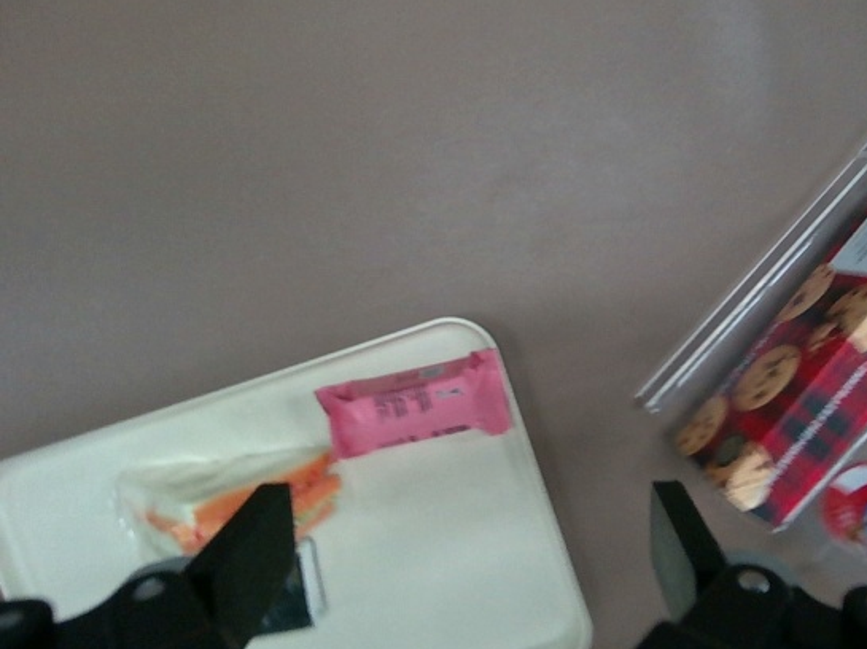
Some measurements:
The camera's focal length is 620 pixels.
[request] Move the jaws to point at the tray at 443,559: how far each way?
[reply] left by 0.044 m, down by 0.183 m
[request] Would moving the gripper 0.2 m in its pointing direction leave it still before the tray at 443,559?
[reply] yep
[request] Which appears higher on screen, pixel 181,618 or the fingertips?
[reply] the fingertips
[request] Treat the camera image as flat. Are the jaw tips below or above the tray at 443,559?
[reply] above
